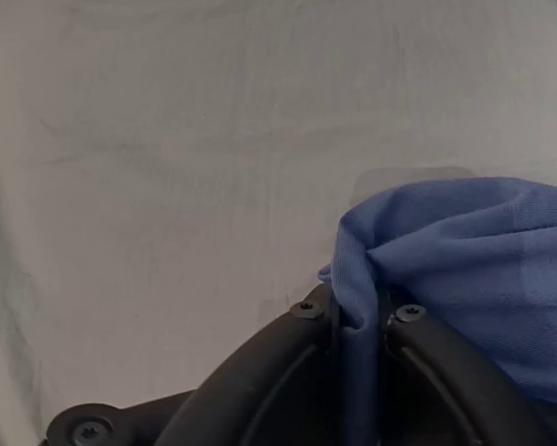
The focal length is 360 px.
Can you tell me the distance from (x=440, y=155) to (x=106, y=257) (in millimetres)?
158

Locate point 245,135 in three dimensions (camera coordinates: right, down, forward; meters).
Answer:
(-0.015, -0.037, 0.156)

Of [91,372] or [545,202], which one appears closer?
[545,202]

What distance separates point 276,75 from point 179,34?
0.297 feet

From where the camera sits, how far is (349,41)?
147 mm

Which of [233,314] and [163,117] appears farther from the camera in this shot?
[163,117]

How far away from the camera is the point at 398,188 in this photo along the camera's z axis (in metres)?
0.113

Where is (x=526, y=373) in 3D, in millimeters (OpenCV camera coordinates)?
(67, 49, 85)

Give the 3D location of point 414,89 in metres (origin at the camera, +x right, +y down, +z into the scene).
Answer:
(0.052, -0.051, 0.127)

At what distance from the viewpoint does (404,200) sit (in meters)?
0.112

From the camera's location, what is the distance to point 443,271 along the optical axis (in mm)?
100

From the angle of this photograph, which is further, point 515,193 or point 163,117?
point 163,117

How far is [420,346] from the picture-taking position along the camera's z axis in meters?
0.077

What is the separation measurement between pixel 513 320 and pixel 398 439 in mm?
46

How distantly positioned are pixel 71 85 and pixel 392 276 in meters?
0.267

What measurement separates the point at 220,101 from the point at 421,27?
101 millimetres

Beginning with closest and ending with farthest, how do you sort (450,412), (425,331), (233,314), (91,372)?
(450,412) → (425,331) → (233,314) → (91,372)

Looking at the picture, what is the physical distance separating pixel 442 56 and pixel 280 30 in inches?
3.34

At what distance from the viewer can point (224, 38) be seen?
0.602 feet

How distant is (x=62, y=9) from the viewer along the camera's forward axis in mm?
331

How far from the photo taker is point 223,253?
14.4 cm

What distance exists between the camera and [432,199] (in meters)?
0.108

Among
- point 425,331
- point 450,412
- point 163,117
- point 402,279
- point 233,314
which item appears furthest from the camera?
point 163,117
